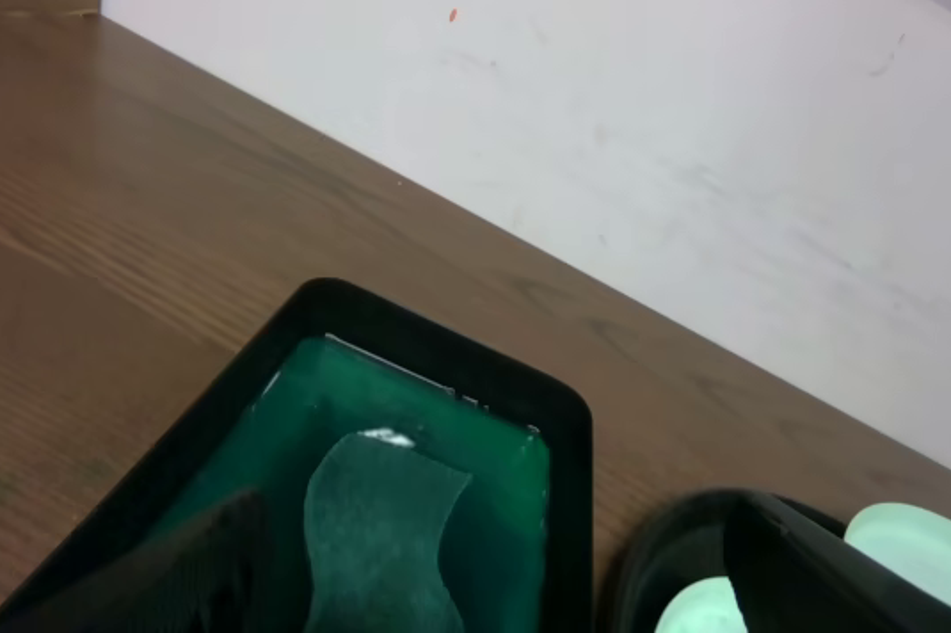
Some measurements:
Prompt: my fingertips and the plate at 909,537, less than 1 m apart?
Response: Yes

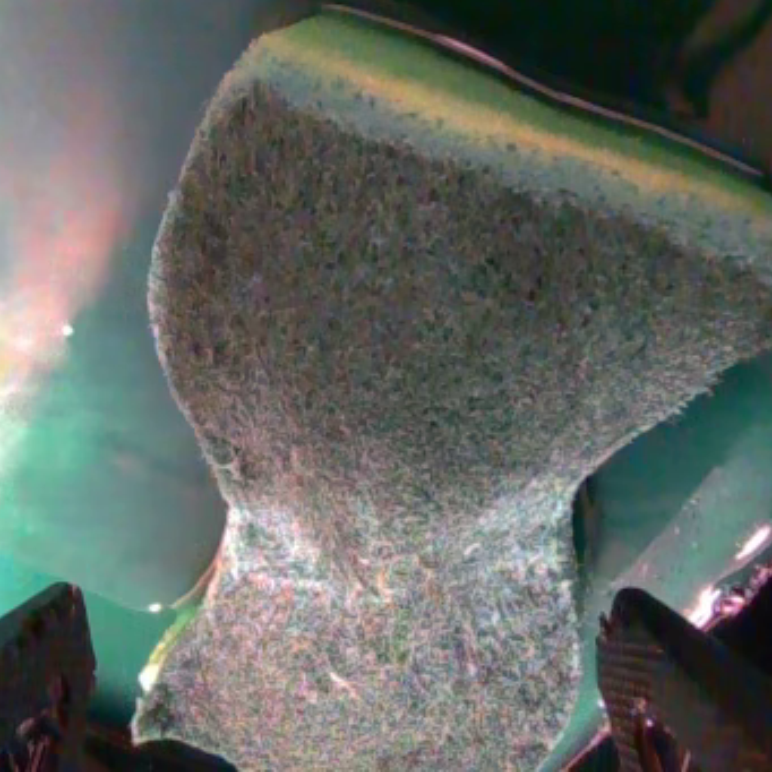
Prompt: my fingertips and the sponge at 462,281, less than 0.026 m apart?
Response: No

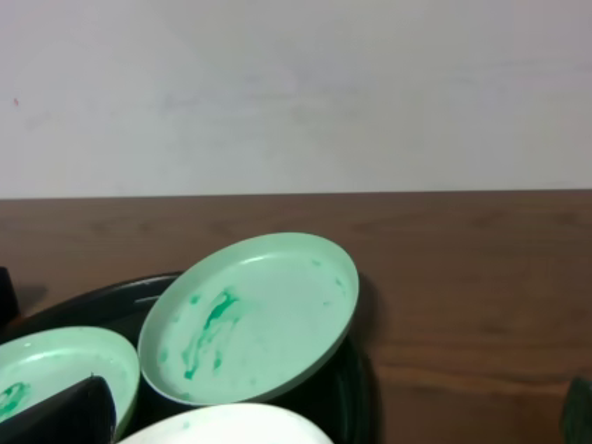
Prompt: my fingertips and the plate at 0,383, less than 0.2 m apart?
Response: No

